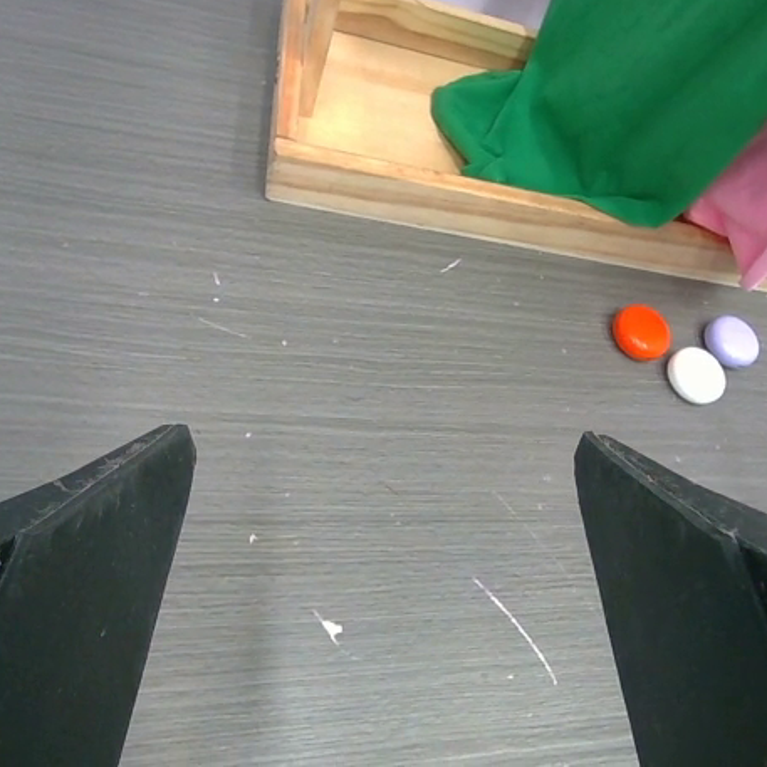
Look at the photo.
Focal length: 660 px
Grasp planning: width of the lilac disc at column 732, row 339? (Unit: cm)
approximately 4.8cm
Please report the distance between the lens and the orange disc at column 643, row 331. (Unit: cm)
approximately 53.6cm
